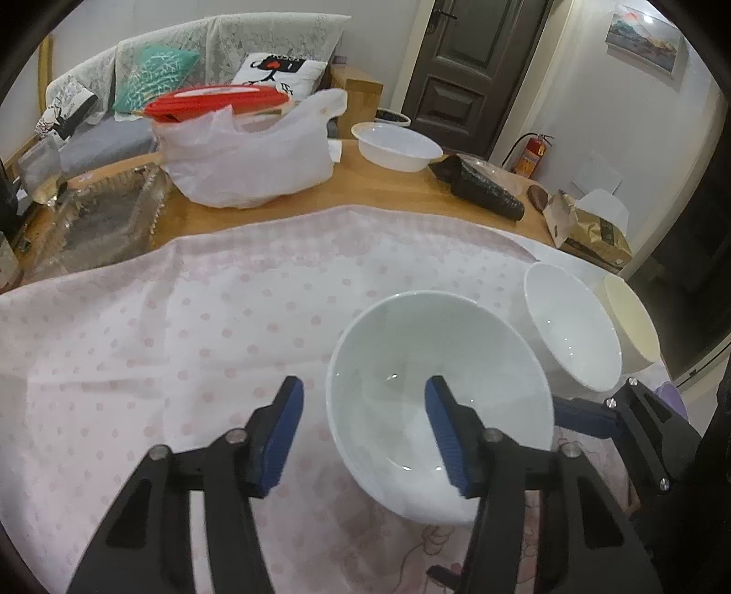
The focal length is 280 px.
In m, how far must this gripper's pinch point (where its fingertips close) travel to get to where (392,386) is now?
0.04

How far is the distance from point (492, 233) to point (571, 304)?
0.13 meters

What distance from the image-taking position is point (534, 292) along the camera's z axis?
8.05 inches

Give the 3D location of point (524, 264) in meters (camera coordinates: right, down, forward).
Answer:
(0.194, -0.053, 0.296)

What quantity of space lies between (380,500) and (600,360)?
0.711ft

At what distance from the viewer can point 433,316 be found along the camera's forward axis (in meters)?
0.15

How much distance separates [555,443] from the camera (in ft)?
0.55

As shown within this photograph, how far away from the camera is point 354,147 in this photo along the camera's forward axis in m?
0.39

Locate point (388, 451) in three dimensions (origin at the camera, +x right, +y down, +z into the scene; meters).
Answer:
(0.014, 0.083, 0.148)

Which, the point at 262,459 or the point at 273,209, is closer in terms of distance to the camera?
the point at 262,459

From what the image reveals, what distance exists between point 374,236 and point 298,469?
188 mm

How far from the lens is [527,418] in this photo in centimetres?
12.5

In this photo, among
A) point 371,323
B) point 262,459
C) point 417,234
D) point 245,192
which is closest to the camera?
point 262,459

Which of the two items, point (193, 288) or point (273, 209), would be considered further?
point (273, 209)

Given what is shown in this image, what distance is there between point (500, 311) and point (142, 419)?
0.29 meters

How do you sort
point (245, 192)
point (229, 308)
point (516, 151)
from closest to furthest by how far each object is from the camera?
point (229, 308) → point (245, 192) → point (516, 151)

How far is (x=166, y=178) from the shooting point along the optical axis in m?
0.22

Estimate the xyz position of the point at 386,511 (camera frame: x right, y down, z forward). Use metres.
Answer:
(0.013, 0.113, 0.127)

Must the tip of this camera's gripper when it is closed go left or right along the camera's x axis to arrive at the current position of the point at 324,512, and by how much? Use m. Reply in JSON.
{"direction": "left", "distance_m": 0.021}

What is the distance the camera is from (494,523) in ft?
0.14

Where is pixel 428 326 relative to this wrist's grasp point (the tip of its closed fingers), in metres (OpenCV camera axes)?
(0.036, -0.025, 0.025)

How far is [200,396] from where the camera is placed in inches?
5.62

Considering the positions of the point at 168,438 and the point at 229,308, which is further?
the point at 229,308

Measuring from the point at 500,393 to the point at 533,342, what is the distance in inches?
1.58

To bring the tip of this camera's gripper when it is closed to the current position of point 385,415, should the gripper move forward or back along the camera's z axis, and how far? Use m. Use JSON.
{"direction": "forward", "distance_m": 0.028}

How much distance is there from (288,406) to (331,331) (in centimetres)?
9.4

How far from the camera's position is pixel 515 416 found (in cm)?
13.3
